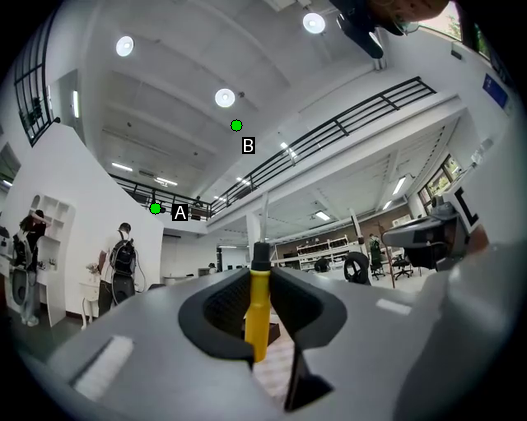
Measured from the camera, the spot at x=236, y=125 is 4.46 metres away.
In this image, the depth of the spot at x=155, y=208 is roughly 3.60 metres.
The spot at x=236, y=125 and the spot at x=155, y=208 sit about 4.41 metres from each other.
